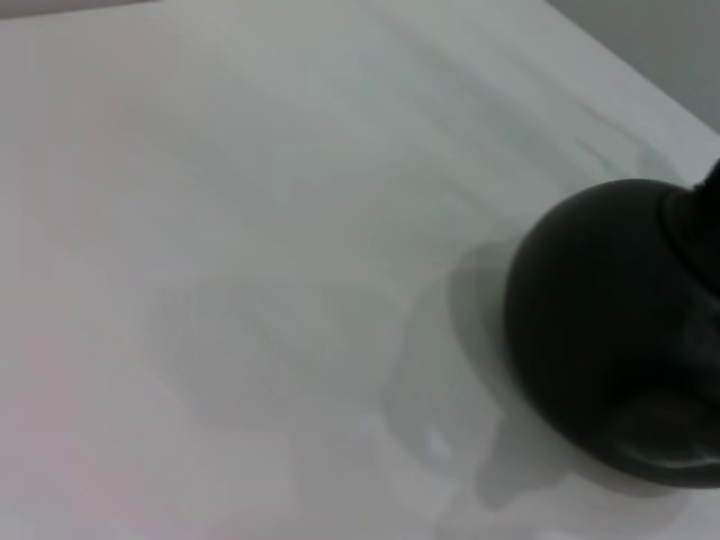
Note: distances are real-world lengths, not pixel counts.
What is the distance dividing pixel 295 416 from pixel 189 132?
6.01 inches

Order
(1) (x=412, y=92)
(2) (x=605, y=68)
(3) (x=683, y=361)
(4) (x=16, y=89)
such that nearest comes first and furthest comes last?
(3) (x=683, y=361) < (4) (x=16, y=89) < (1) (x=412, y=92) < (2) (x=605, y=68)

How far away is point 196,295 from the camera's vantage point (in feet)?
0.882

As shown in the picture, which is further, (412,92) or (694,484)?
(412,92)

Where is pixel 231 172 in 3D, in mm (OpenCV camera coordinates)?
(-57, -47, 320)

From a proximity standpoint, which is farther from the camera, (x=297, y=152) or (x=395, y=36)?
(x=395, y=36)

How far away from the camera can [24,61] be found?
12.48 inches

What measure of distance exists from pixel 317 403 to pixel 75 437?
8.4 centimetres

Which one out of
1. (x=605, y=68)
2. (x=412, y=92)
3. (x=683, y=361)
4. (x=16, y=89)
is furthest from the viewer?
(x=605, y=68)

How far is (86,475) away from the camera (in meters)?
0.212

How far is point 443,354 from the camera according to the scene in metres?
0.297

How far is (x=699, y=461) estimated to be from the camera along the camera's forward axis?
26.0cm

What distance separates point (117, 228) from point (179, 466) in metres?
0.102

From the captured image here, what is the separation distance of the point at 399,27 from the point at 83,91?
0.235m

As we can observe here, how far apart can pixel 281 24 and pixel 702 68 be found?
1.181 ft

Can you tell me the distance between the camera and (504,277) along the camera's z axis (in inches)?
13.55

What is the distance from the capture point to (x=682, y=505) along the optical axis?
0.969 feet

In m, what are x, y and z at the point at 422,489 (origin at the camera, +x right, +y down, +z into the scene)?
(0.025, 0.079, 0.251)

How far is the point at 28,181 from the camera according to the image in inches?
10.79

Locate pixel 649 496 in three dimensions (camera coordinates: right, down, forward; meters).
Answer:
(0.125, 0.094, 0.291)

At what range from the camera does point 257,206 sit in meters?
0.312

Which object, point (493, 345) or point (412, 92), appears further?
point (412, 92)

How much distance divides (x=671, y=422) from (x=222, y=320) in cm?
17.1
